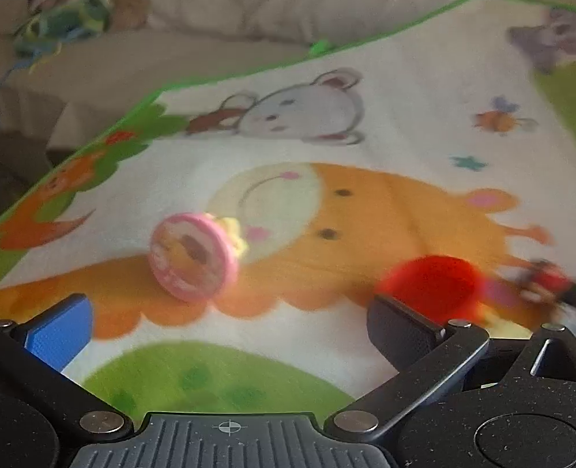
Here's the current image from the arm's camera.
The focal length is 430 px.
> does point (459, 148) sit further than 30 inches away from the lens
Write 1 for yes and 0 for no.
0
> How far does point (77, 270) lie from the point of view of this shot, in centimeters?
28.7
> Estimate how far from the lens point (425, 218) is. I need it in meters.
0.344
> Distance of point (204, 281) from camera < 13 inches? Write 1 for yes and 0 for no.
1
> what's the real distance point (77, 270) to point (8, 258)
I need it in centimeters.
12.8
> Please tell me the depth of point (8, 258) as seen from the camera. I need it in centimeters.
34.9
